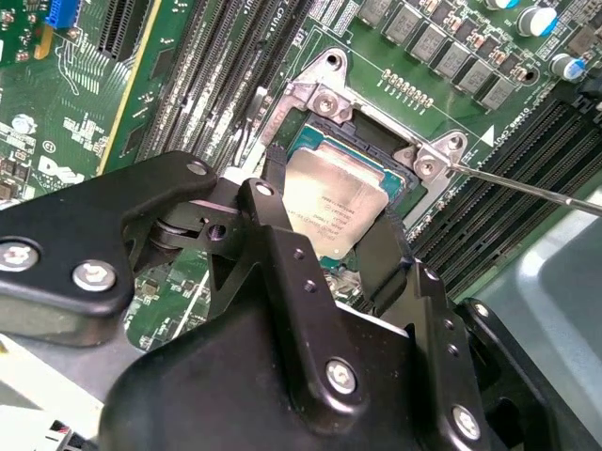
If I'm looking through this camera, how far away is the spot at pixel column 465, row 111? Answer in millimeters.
Around 137 mm

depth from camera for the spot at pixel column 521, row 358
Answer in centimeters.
Around 10.1 cm

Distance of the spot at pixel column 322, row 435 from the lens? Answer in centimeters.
Around 5.8 cm

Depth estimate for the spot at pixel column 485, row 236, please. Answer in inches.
Around 6.4 in

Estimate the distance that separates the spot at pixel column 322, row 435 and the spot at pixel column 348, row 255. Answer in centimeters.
Around 11.3 cm

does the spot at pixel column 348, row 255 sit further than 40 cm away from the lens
Nope

